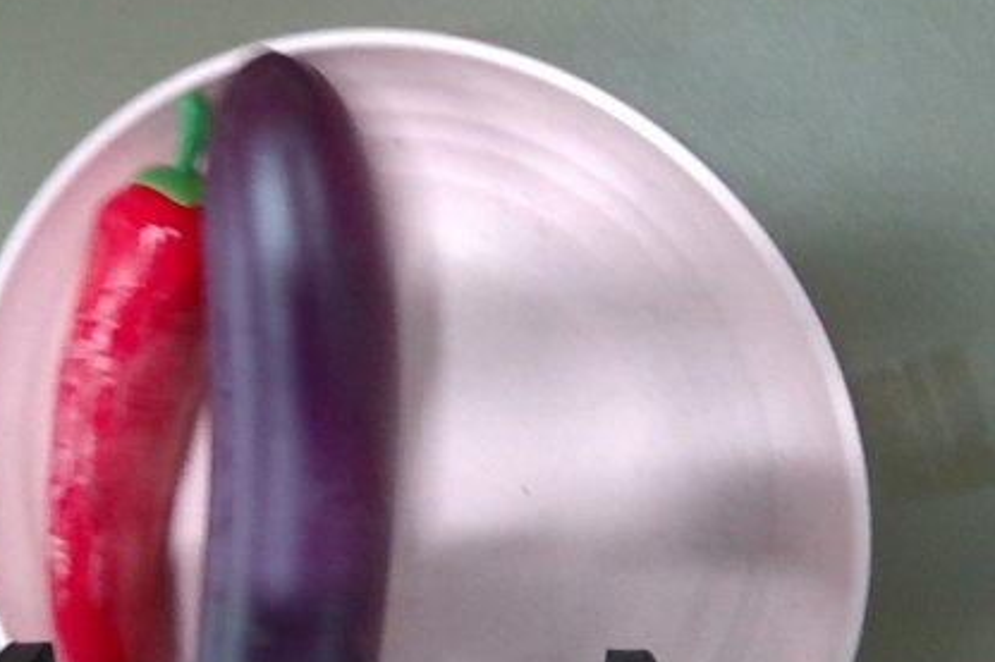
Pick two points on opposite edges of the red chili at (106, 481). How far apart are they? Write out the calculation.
Real size ≈ 2.8 cm
Opposite edges: (48, 477), (174, 486)
Size in the image = sqrt((174 - 48)^2 + (486 - 477)^2) = 126 px
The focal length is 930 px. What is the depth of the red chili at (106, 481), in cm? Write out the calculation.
Depth = focal length * real size / size in the image = 930 * 2.8 / 126 = 20.7 cm
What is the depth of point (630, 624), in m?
0.197
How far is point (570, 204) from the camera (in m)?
0.189
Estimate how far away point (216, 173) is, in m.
0.180
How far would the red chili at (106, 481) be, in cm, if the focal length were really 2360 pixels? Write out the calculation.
Depth = focal length * real size / size in the image = 2360 * 2.8 / 126 = 52.4 cm
